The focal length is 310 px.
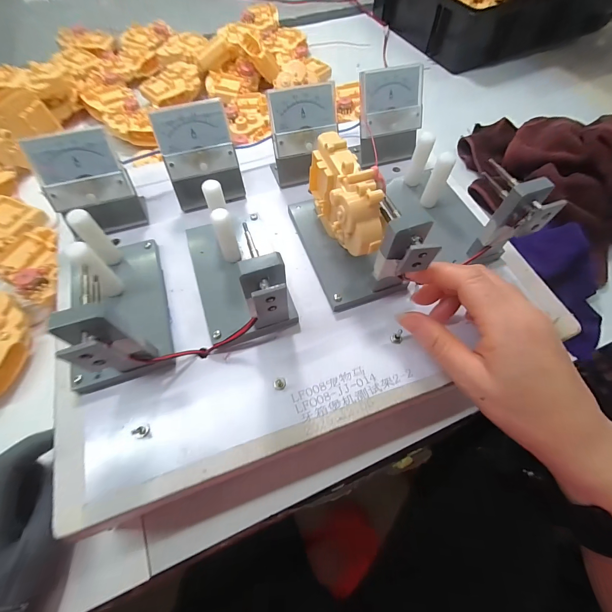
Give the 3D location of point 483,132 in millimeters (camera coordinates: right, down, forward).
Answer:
(261, -255, 454)

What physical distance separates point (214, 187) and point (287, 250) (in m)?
0.081

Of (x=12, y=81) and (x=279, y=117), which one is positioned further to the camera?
(x=12, y=81)

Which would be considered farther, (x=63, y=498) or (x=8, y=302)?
(x=8, y=302)

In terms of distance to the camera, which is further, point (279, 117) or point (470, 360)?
point (279, 117)

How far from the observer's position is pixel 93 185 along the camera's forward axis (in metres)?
0.261

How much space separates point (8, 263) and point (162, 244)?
18.0 cm

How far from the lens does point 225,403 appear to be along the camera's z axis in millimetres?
221

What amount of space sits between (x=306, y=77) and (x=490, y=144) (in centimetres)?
27.0

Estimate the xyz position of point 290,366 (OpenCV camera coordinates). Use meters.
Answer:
(-0.012, 0.046, 0.234)

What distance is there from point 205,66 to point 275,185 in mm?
316

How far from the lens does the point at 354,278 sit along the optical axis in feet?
0.852

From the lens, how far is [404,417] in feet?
0.933

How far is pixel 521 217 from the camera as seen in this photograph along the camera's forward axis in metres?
0.223

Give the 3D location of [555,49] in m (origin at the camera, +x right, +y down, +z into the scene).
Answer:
(0.483, -0.495, 0.597)

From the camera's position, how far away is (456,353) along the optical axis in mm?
202

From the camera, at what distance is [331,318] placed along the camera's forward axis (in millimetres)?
253

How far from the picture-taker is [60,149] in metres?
0.245

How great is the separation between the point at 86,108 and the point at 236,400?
52.4 cm

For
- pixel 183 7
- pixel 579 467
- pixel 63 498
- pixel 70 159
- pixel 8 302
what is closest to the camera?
pixel 579 467

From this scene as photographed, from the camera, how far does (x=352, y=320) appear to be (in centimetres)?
25.2

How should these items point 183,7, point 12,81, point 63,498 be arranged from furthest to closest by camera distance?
1. point 183,7
2. point 12,81
3. point 63,498

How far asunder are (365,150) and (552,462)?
309mm
